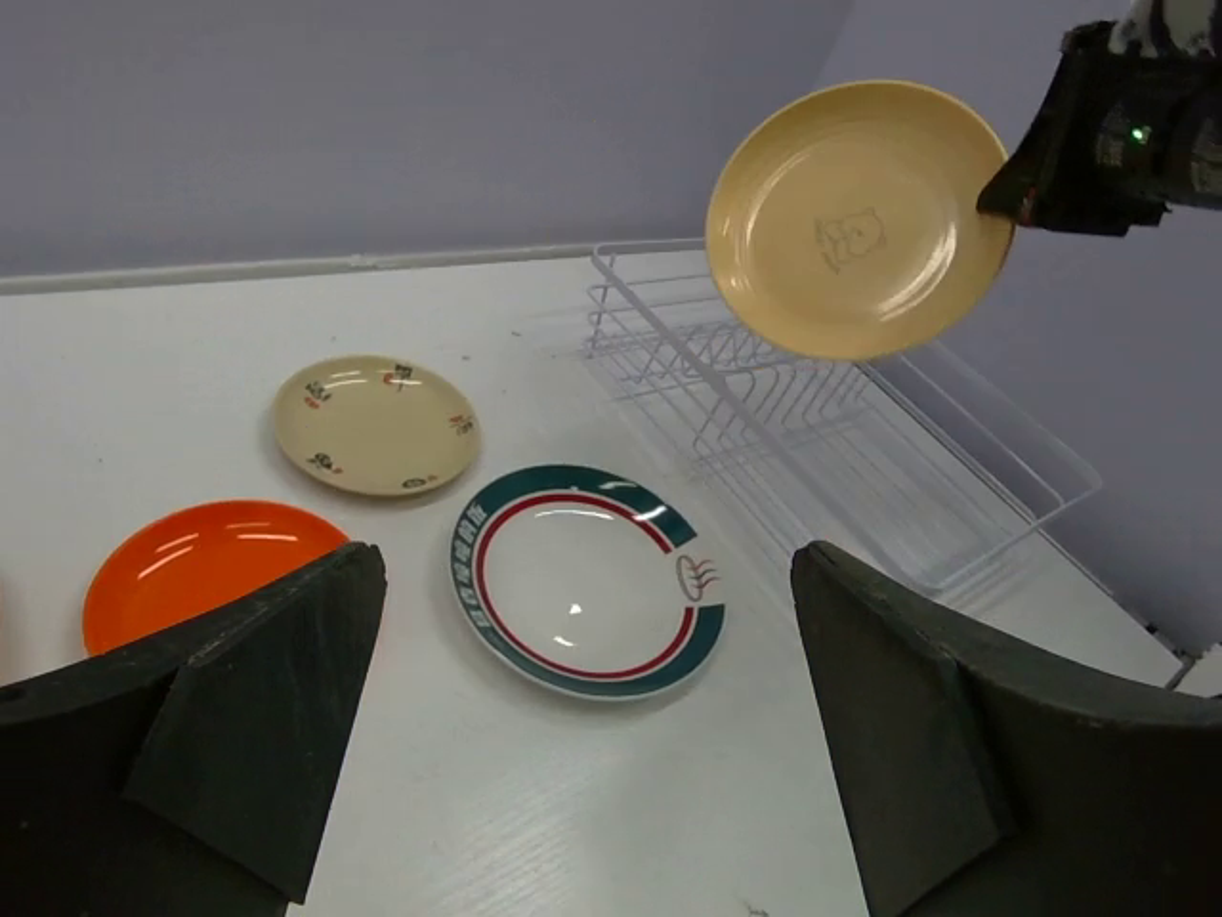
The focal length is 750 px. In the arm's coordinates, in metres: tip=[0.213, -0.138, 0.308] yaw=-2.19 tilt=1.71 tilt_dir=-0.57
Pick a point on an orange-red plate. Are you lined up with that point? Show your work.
Orange-red plate: pixel (205, 554)
Going straight down, the gripper lands: below the picture
Error right in the picture: about -0.165 m
Error up in the picture: about 0.195 m
Picture right, in the arm's axes = (cos(yaw), sin(yaw)) = (cos(-2.19), sin(-2.19)) = (-0.580, -0.814)
Picture up, in the arm's axes = (-sin(yaw), cos(yaw)) = (0.814, -0.580)
Move = error right * picture right + error up * picture up = -0.165 * (-0.580, -0.814) + 0.195 * (0.814, -0.580) = (0.254, 0.021) m
Target = tip + move = (0.213, -0.138) + (0.254, 0.021) = (0.467, -0.117) m
Distance to move = sqrt(0.254^2 + 0.021^2) = 0.255 m
Lined up (within 0.02 m)? 0.255 >= 0.02, so no
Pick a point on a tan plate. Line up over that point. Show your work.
Tan plate: pixel (850, 243)
Going straight down, the gripper lands: below the picture
Error right in the picture: about 0.190 m
Error up in the picture: about 0.374 m
Picture right, in the arm's axes = (cos(yaw), sin(yaw)) = (cos(-2.19), sin(-2.19)) = (-0.580, -0.814)
Picture up, in the arm's axes = (-sin(yaw), cos(yaw)) = (0.814, -0.580)
Move = error right * picture right + error up * picture up = 0.190 * (-0.580, -0.814) + 0.374 * (0.814, -0.580) = (0.194, -0.372) m
Target = tip + move = (0.213, -0.138) + (0.194, -0.372) = (0.407, -0.510) m
Distance to move = sqrt(0.194^2 + (-0.372)^2) = 0.420 m
Lined up before the move (within 0.02 m)? 0.420 >= 0.02, so no
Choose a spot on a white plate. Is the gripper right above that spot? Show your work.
White plate: pixel (583, 577)
Going straight down, the gripper lands: below the picture
Error right in the picture: about 0.073 m
Error up in the picture: about 0.242 m
Picture right, in the arm's axes = (cos(yaw), sin(yaw)) = (cos(-2.19), sin(-2.19)) = (-0.580, -0.814)
Picture up, in the arm's axes = (-sin(yaw), cos(yaw)) = (0.814, -0.580)
Move = error right * picture right + error up * picture up = 0.073 * (-0.580, -0.814) + 0.242 * (0.814, -0.580) = (0.155, -0.200) m
Target = tip + move = (0.213, -0.138) + (0.155, -0.200) = (0.368, -0.338) m
Distance to move = sqrt(0.155^2 + (-0.200)^2) = 0.253 m
Lined up (within 0.02 m)? 0.253 >= 0.02, so no
